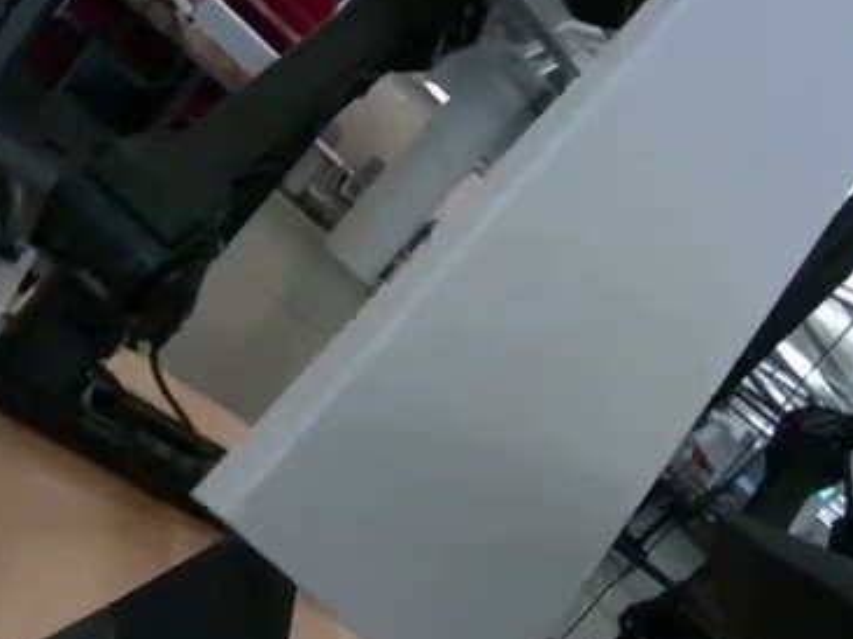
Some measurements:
How far should the hand move laterally to line up with the strip at pixel (618,334)? Tell me briefly.

About 1.6 centimeters right, I think.

Up-down offset from the TCP line to the strip at pixel (618,334), per the wrist camera? Tell me briefly.

2.8 centimeters up relative to the gripper axis.

What's the z-distance of the strip at pixel (618,334) from the camera? Answer in a sentence.

The strip at pixel (618,334) sits about 10.9 centimeters away.

